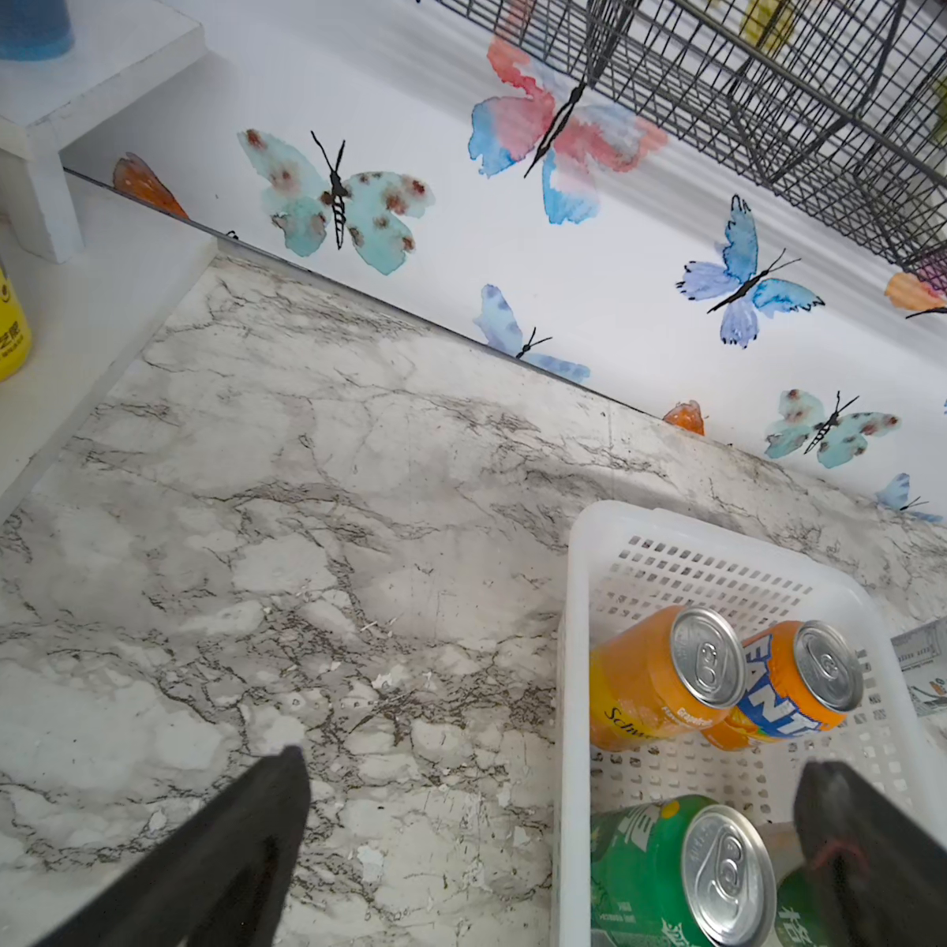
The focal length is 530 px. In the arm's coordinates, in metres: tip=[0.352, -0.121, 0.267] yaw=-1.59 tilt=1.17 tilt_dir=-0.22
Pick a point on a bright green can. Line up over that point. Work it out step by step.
Bright green can: at (682, 873)
Where the gripper would land: (345, 872)
Error right in the image ≈ 0.124 m
Error up in the image ≈ -0.004 m
Image right, in the arm's axes = (cos(yaw), sin(yaw)) = (cos(-1.59), sin(-1.59)) = (-0.019, -1.000)
Image up, in the arm's axes = (-sin(yaw), cos(yaw)) = (1.000, -0.019)
Move = error right × image right + error up × image up = 0.124 × (-0.019, -1.000) + (-0.004) × (1.000, -0.019) = (-0.006, -0.124) m
Goal = tip + move = (0.352, -0.121) + (-0.006, -0.124) = (0.346, -0.245) m
Distance to move = √((-0.006)² + (-0.124)²) = 0.124 m
Lined up to begin with (within 0.02 m)? 0.124 ≥ 0.02, so no
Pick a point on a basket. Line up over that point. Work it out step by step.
Basket: at (650, 560)
Where the gripper would land: (345, 872)
Error right in the image ≈ 0.156 m
Error up in the image ≈ 0.167 m
Image right, in the arm's axes = (cos(yaw), sin(yaw)) = (cos(-1.59), sin(-1.59)) = (-0.019, -1.000)
Image up, in the arm's axes = (-sin(yaw), cos(yaw)) = (1.000, -0.019)
Move = error right × image right + error up × image up = 0.156 × (-0.019, -1.000) + 0.167 × (1.000, -0.019) = (0.164, -0.159) m
Goal = tip + move = (0.352, -0.121) + (0.164, -0.159) = (0.516, -0.280) m
Distance to move = √(0.164² + (-0.159)²) = 0.228 m
Lined up to begin with (within 0.02 m)? 0.228 ≥ 0.02, so no
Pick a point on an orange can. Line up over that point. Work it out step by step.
Orange can: at (666, 672)
Where the gripper would land: (345, 872)
Error right in the image ≈ 0.129 m
Error up in the image ≈ 0.080 m
Image right, in the arm's axes = (cos(yaw), sin(yaw)) = (cos(-1.59), sin(-1.59)) = (-0.019, -1.000)
Image up, in the arm's axes = (-sin(yaw), cos(yaw)) = (1.000, -0.019)
Move = error right × image right + error up × image up = 0.129 × (-0.019, -1.000) + 0.080 × (1.000, -0.019) = (0.078, -0.131) m
Goal = tip + move = (0.352, -0.121) + (0.078, -0.131) = (0.430, -0.252) m
Distance to move = √(0.078² + (-0.131)²) = 0.152 m
Lined up to begin with (within 0.02 m)? 0.152 ≥ 0.02, so no
